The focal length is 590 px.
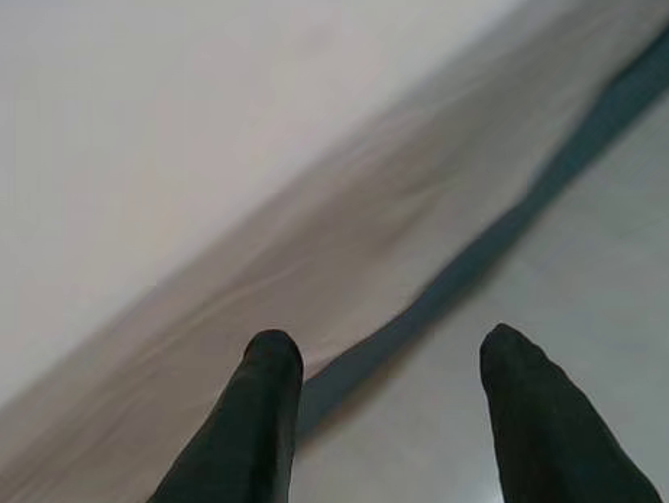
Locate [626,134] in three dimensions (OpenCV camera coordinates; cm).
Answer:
(49.9, -20.0, 99.2)

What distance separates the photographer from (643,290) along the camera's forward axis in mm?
836

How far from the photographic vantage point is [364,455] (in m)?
0.798

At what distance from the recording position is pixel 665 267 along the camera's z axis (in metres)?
0.846

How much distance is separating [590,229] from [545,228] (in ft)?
0.218

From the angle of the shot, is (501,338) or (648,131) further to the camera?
(648,131)

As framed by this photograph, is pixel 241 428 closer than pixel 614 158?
Yes

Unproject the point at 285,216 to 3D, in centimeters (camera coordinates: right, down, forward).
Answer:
(-4.0, -2.8, 48.8)

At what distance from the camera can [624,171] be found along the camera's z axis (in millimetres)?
944

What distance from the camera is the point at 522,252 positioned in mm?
898

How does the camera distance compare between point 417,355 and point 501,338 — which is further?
point 417,355

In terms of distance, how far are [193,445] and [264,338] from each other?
0.031 meters

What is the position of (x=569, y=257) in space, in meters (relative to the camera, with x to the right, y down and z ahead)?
(0.356, 0.009, 0.878)

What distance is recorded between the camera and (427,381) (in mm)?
831

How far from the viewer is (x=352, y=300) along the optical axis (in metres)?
0.589

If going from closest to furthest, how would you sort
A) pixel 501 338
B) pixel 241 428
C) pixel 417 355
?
1. pixel 241 428
2. pixel 501 338
3. pixel 417 355

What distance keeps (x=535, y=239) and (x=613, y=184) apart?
0.166 metres

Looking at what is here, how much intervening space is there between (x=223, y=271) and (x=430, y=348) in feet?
1.513

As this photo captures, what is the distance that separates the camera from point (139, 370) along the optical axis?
46.4 cm

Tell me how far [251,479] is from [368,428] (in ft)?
2.578

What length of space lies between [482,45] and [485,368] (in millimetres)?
503

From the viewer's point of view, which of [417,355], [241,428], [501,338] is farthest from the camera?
[417,355]

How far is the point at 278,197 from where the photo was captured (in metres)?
0.482
